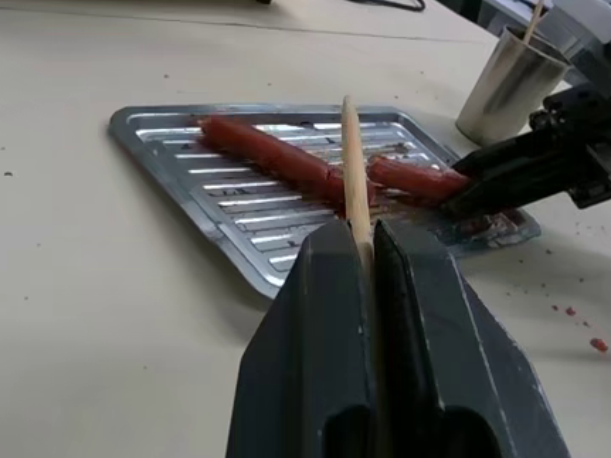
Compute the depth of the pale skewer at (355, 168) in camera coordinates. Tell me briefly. Around 13 centimeters.
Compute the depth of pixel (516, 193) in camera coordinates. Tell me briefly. Around 31 centimeters.
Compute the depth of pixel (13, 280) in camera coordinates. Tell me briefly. Around 18 centimeters.
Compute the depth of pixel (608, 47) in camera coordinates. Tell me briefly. Around 26 centimeters.
